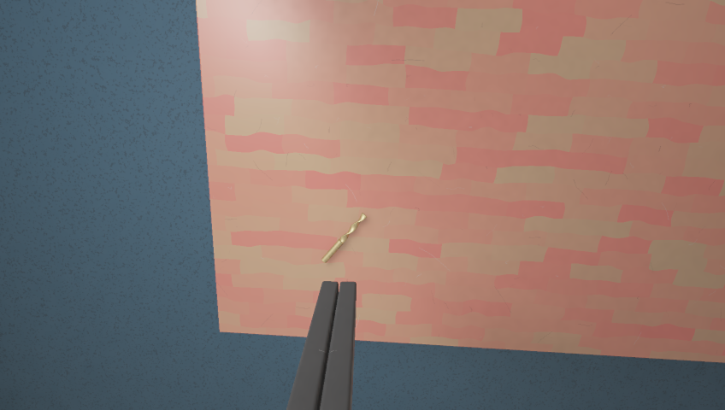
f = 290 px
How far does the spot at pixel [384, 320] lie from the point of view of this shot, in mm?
391 mm

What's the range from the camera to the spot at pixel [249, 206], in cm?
35.5 cm

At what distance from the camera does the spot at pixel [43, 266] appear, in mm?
1106 mm

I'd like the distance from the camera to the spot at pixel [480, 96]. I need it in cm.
32.0 cm

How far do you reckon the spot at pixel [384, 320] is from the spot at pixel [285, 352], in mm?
967 mm

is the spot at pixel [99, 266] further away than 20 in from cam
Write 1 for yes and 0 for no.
1

